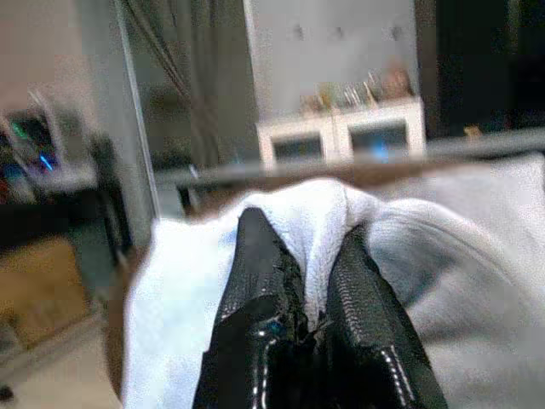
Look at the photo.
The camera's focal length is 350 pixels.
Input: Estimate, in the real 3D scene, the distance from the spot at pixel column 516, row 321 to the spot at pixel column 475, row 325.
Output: 7 mm
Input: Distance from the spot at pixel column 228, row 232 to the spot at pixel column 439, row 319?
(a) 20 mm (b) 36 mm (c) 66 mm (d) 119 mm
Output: (c) 66 mm
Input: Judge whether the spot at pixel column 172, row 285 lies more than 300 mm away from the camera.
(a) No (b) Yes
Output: (a) No
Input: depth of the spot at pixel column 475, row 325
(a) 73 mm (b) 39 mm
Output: (a) 73 mm
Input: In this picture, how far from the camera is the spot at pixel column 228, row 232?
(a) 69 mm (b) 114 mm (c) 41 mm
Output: (b) 114 mm
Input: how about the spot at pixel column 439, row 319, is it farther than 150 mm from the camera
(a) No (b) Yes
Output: (a) No
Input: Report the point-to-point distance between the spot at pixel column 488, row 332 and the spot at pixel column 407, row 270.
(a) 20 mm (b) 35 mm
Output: (a) 20 mm
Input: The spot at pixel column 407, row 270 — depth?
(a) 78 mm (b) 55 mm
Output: (a) 78 mm
